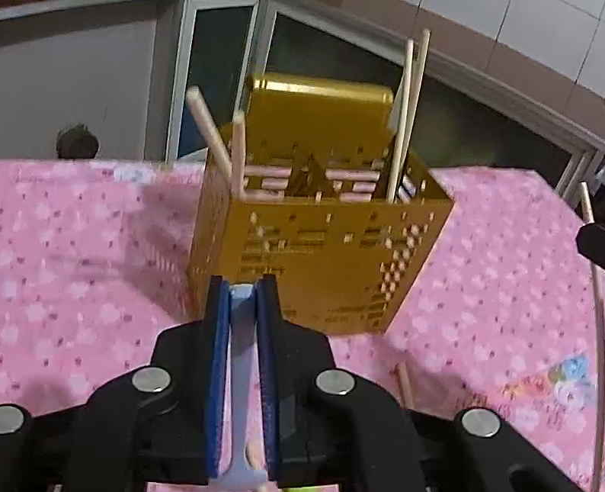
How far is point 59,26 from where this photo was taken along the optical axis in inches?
34.91

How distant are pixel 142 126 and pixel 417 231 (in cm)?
122.0

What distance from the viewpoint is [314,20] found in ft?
4.069

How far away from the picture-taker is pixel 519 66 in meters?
1.255

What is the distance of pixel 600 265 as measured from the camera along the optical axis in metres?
0.225

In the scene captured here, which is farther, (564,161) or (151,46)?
(151,46)

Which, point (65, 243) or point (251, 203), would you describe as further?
point (65, 243)

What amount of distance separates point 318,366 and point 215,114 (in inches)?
59.23

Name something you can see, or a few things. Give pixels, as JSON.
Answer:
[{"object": "pale blue utensil", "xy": [241, 374]}]

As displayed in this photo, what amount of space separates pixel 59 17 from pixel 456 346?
102.9 centimetres

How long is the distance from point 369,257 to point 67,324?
0.210m

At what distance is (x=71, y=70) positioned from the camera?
998 mm

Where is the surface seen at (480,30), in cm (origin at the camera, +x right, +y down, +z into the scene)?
(67.0, -74.7, 149.5)

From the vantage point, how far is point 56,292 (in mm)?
311

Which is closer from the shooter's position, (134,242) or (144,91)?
(134,242)

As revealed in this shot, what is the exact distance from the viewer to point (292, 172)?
336 mm

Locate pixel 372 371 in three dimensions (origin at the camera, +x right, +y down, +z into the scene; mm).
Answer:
(54, 94, 341)

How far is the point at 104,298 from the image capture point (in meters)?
0.321
